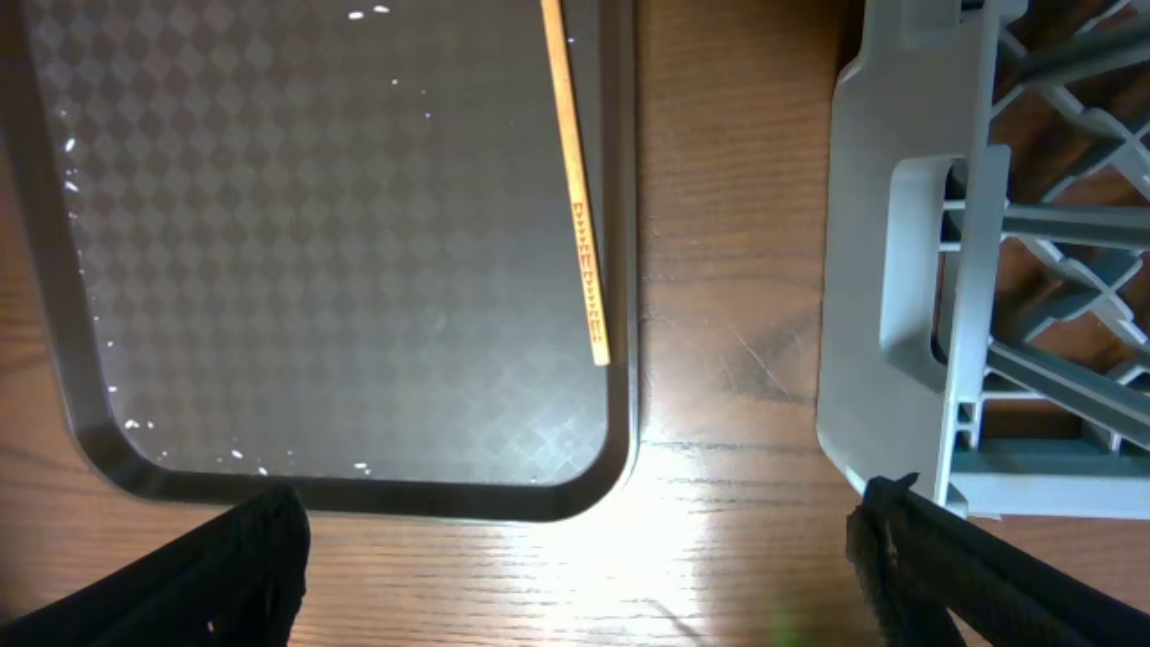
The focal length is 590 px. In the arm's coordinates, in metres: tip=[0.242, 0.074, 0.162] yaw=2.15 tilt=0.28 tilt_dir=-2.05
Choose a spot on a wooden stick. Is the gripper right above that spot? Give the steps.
Wooden stick: pixel (579, 198)
Going straight down, the gripper lands at: (624, 329)
Offset right in the picture ≈ -0.021 m
Offset up in the picture ≈ 0.057 m
Picture right, in the arm's axes = (cos(yaw), sin(yaw)) = (cos(2.15), sin(2.15)) = (-0.547, 0.837)
Picture up, in the arm's axes = (-sin(yaw), cos(yaw)) = (-0.837, -0.547)
Move = offset right * picture right + offset up * picture up = -0.021 * (-0.547, 0.837) + 0.057 * (-0.837, -0.547) = (-0.036, -0.049) m
New position = tip + move = (0.242, 0.074) + (-0.036, -0.049) = (0.206, 0.025) m
Distance to move = sqrt((-0.036)^2 + (-0.049)^2) = 0.061 m
Lined up (within 0.02 m)? 0.061 >= 0.02, so no
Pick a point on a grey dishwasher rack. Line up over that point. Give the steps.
Grey dishwasher rack: pixel (899, 270)
Going straight down, the gripper lands at: (624, 329)
Offset right in the picture ≈ 0.090 m
Offset up in the picture ≈ 0.035 m
Picture right, in the arm's axes = (cos(yaw), sin(yaw)) = (cos(2.15), sin(2.15)) = (-0.547, 0.837)
Picture up, in the arm's axes = (-sin(yaw), cos(yaw)) = (-0.837, -0.547)
Move = offset right * picture right + offset up * picture up = 0.090 * (-0.547, 0.837) + 0.035 * (-0.837, -0.547) = (-0.079, 0.056) m
New position = tip + move = (0.242, 0.074) + (-0.079, 0.056) = (0.163, 0.130) m
Distance to move = sqrt((-0.079)^2 + 0.056^2) = 0.097 m
Lined up already (within 0.02 m)? 0.097 >= 0.02, so no
